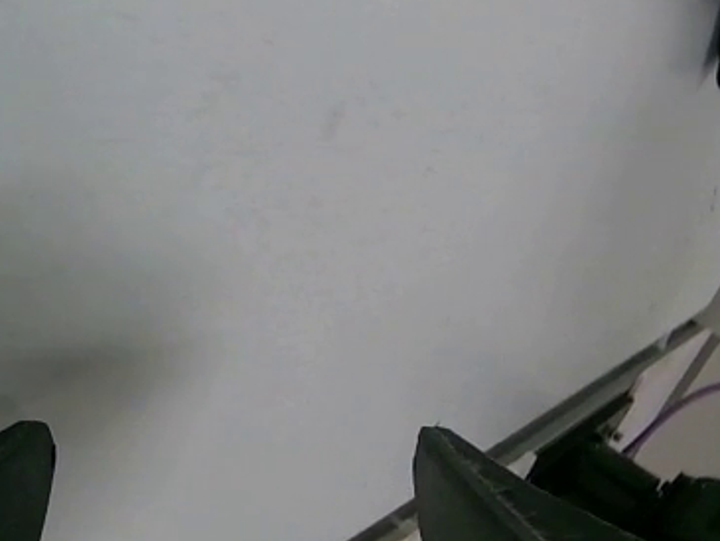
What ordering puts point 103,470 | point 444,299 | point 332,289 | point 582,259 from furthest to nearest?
point 582,259 > point 444,299 > point 332,289 > point 103,470

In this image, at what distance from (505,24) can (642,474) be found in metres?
0.465

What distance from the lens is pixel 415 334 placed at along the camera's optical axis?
0.285 metres

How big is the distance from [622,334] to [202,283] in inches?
17.26

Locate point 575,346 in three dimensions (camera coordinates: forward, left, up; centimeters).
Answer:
(47.2, -12.5, -4.6)

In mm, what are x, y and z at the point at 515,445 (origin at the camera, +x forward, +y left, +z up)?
(500, -98, -112)

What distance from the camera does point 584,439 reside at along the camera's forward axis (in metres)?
0.611

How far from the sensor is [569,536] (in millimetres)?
92

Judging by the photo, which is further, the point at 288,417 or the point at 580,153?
the point at 580,153

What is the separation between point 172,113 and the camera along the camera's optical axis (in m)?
0.146

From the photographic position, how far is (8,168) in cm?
12.4

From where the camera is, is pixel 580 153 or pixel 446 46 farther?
pixel 580 153

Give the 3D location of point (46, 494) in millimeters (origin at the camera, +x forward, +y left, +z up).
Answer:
(140, 60, -43)

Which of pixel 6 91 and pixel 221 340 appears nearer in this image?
pixel 6 91

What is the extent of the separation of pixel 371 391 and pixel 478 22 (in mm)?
131

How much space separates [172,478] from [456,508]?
11.3cm

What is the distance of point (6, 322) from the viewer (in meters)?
0.138

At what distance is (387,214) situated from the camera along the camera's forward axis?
0.742ft

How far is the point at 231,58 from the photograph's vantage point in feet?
0.497

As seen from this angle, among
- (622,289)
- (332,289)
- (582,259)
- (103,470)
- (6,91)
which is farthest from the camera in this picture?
(622,289)

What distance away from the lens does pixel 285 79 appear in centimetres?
16.6

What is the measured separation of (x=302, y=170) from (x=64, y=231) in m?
0.064

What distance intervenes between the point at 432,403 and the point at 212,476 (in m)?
0.136
